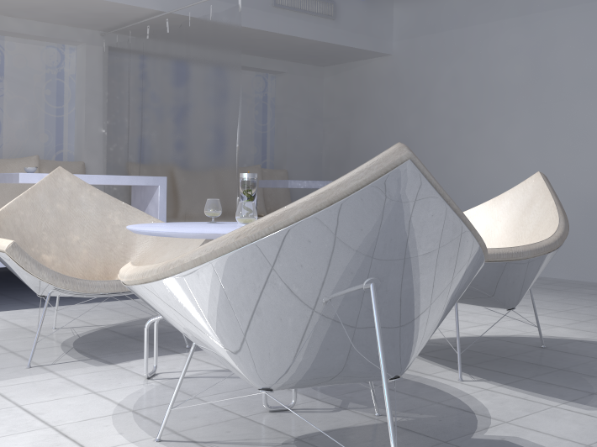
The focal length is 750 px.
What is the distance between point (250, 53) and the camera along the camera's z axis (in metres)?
7.21

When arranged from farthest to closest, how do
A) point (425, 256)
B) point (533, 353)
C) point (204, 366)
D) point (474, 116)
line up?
point (474, 116)
point (533, 353)
point (204, 366)
point (425, 256)

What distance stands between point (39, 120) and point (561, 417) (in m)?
5.12

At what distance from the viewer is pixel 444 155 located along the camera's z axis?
6742mm

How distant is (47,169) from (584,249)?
4251 millimetres

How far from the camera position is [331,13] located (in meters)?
6.62

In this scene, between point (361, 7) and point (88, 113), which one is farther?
point (361, 7)

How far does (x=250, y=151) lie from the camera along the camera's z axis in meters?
7.61

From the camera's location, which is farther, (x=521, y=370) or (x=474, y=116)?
(x=474, y=116)

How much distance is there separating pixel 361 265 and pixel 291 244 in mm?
163

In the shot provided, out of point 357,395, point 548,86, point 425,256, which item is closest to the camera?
point 425,256

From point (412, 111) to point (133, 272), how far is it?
18.5 feet

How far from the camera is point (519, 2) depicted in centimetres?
611

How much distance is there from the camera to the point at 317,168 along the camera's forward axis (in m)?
7.95

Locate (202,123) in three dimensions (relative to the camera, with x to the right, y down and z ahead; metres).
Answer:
(-0.66, -0.69, 5.11)

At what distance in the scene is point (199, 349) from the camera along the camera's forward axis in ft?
10.2

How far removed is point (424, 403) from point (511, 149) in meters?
4.25

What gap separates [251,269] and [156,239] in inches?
76.9

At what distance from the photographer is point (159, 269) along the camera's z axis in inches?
62.5

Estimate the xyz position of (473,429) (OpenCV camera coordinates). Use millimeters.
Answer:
(489, 575, 2115)

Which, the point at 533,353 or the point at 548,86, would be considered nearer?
the point at 533,353

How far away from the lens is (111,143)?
6155 mm

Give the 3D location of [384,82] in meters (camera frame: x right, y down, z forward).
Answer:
(0.85, -1.39, 7.28)
